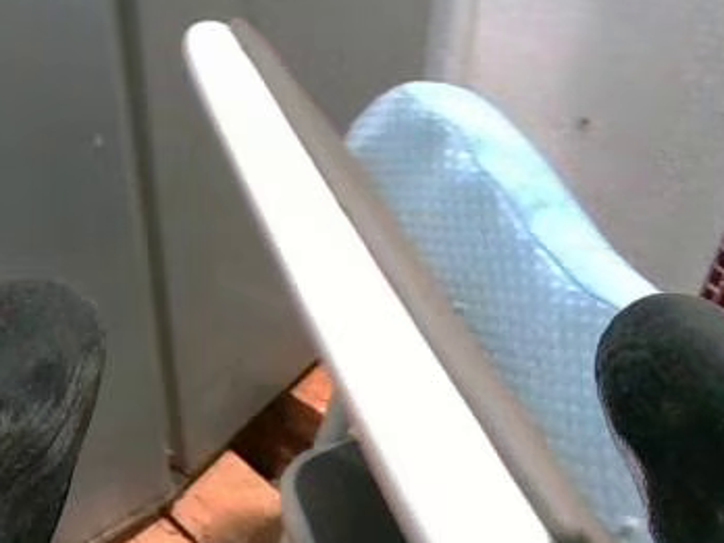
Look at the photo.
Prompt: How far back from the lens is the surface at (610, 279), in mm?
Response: 289mm.

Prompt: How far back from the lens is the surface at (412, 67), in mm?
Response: 848mm.

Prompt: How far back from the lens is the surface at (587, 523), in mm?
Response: 126mm.

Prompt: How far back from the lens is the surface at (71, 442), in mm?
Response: 84mm.

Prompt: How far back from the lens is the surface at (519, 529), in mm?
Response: 124mm.

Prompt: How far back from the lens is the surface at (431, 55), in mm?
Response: 863mm.

